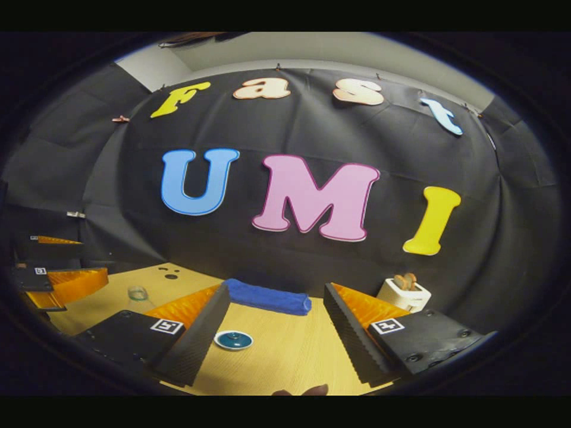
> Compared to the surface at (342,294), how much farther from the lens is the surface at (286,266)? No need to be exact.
approx. 21in
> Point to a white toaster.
(404,292)
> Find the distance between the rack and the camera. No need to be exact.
The camera can't see the rack from here.
